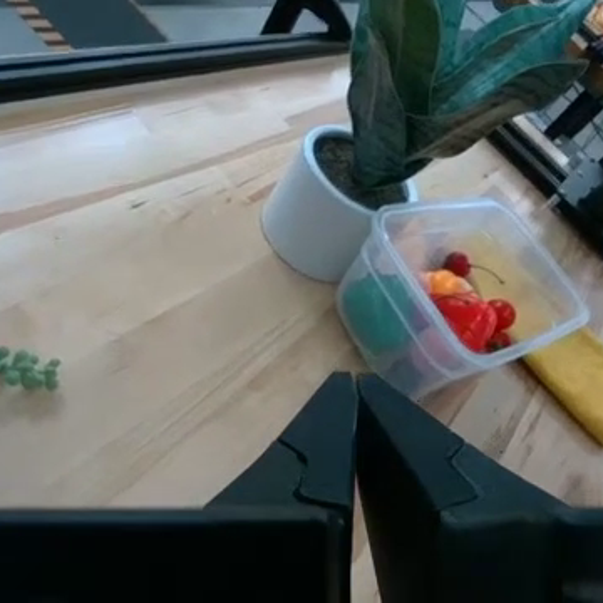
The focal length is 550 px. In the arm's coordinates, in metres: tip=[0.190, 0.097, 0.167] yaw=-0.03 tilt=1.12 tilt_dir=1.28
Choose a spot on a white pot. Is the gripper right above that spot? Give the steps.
White pot: at (315, 223)
Spot straight below the gripper: (136, 596)
Offset right in the image ≈ 0.062 m
Offset up in the image ≈ 0.229 m
Image right, in the arm's axes = (cos(yaw), sin(yaw)) = (cos(-0.03), sin(-0.03)) = (1.000, -0.030)
Image up, in the arm's axes = (-sin(yaw), cos(yaw)) = (0.030, 1.000)
Move = offset right × image right + offset up × image up = 0.062 × (1.000, -0.030) + 0.229 × (0.030, 1.000) = (0.069, 0.227) m
Goal = tip + move = (0.190, 0.097) + (0.069, 0.227) = (0.259, 0.324) m
Distance to move = √(0.069² + 0.227²) = 0.237 m
Lined up (within 0.02 m)? 0.237 ≥ 0.02, so no
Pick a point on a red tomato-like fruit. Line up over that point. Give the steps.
Red tomato-like fruit: at (468, 315)
Spot straight below the gripper: (136, 596)
Offset right in the image ≈ 0.180 m
Offset up in the image ≈ 0.187 m
Image right, in the arm's axes = (cos(yaw), sin(yaw)) = (cos(-0.03), sin(-0.03)) = (1.000, -0.030)
Image up, in the arm's axes = (-sin(yaw), cos(yaw)) = (0.030, 1.000)
Move = offset right × image right + offset up × image up = 0.180 × (1.000, -0.030) + 0.187 × (0.030, 1.000) = (0.186, 0.182) m
Goal = tip + move = (0.190, 0.097) + (0.186, 0.182) = (0.376, 0.279) m
Distance to move = √(0.186² + 0.182²) = 0.260 m
Already lined up (within 0.02 m)? 0.260 ≥ 0.02, so no
